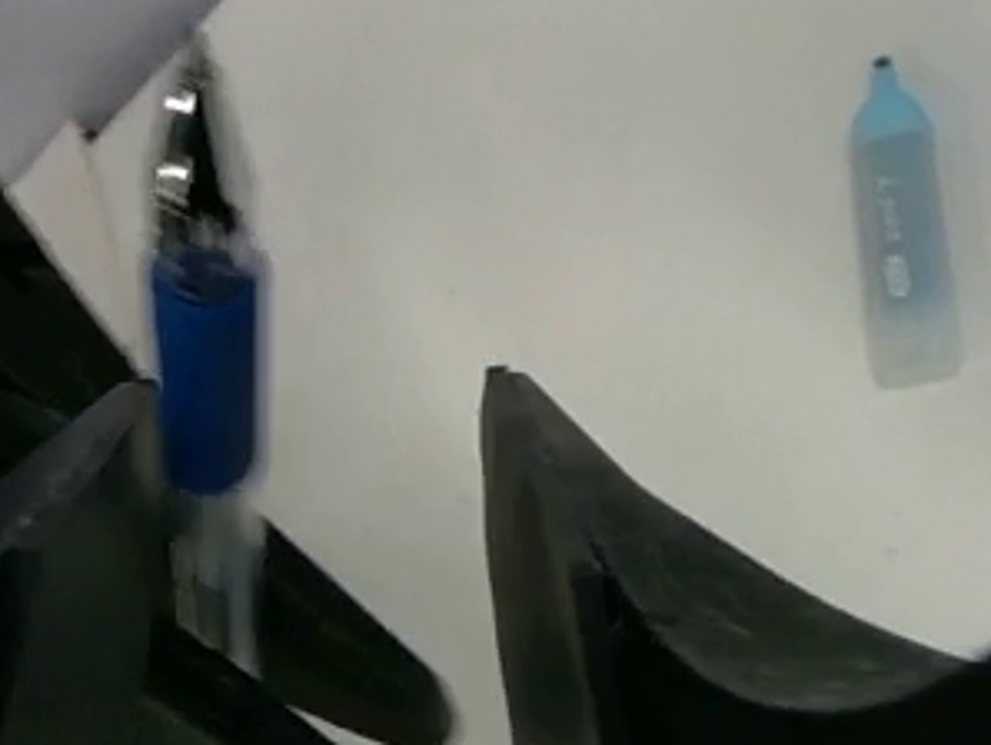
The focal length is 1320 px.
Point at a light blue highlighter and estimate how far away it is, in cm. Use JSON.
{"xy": [912, 320], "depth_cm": 35.5}
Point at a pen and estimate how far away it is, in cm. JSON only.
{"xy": [224, 357], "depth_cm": 13.4}
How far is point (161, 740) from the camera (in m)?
0.156
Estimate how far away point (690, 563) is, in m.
0.090
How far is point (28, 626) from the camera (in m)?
0.090
